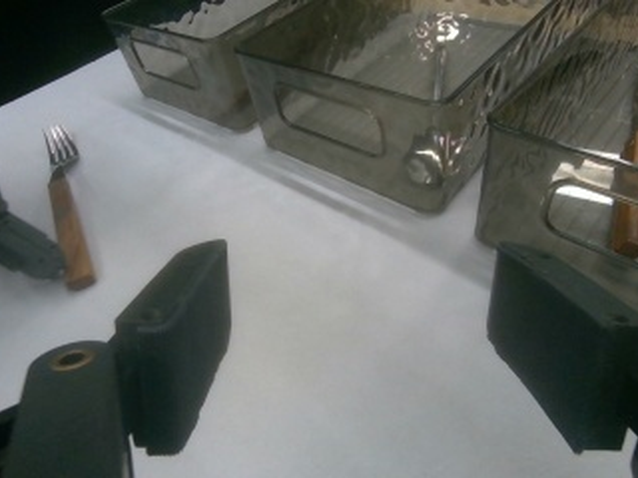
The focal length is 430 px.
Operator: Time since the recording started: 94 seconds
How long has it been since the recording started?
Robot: It has been 94 seconds since the recording started.
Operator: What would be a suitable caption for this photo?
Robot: A robot gripper faces three clear smoky bins, with a fork lying off to the left.
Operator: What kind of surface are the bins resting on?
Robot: A plain white surface
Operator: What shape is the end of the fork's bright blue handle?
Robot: The handle is brown, not blue.
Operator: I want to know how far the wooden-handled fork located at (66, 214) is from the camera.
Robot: It's about 29.5 centimetres away.
